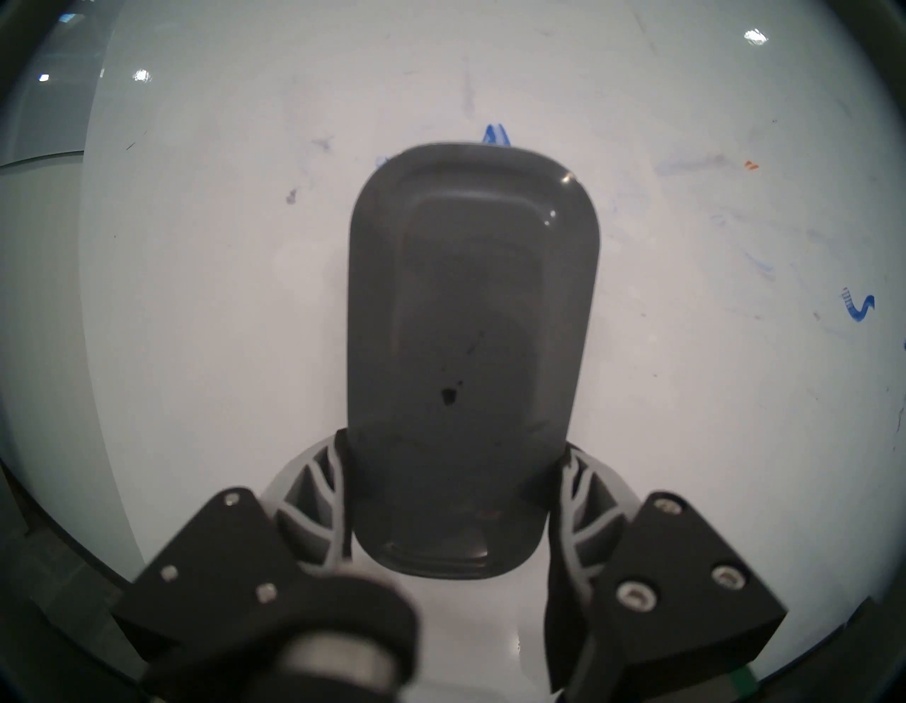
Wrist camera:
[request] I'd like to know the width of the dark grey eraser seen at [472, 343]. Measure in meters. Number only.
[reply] 0.063
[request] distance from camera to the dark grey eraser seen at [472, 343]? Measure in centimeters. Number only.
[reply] 8.7
